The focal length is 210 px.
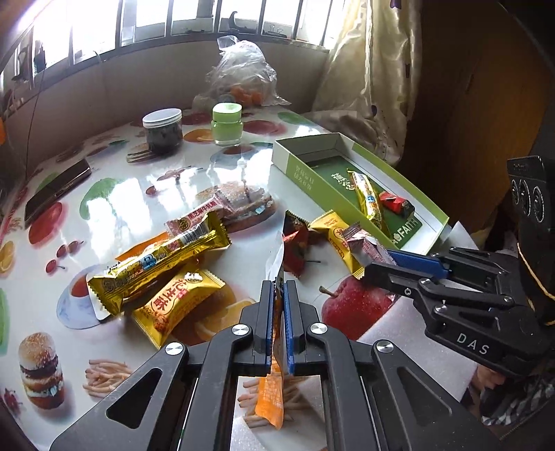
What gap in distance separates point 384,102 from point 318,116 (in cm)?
24.2

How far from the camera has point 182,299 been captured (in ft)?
0.467

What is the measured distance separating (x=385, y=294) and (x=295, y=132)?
353 mm

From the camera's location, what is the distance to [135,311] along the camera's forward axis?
0.432ft

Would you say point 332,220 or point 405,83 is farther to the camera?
point 405,83

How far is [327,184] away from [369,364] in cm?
19.8

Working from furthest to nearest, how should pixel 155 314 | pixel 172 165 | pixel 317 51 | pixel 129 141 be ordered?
pixel 317 51 → pixel 129 141 → pixel 172 165 → pixel 155 314

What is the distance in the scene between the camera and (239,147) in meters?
0.334

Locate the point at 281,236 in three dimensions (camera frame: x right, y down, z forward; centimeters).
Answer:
(0.5, 0.4, 22.0)

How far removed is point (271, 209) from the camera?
0.243m

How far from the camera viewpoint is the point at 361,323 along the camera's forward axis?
0.167 metres

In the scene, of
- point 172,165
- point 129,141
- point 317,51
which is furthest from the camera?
point 317,51

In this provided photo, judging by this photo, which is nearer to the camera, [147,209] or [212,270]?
[212,270]

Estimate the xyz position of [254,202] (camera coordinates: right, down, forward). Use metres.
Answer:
(-0.025, -0.035, 0.248)

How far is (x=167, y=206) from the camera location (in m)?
0.226

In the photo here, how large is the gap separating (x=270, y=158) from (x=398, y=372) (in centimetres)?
32.0

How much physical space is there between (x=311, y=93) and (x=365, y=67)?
24.1cm

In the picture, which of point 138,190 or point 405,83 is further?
point 405,83

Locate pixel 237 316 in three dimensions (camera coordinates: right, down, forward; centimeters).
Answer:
(-3.1, 6.7, 16.0)

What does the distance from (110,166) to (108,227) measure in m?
0.155

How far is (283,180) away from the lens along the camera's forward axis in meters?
0.284

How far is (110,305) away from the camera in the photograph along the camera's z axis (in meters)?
0.129

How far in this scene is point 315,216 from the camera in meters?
0.246
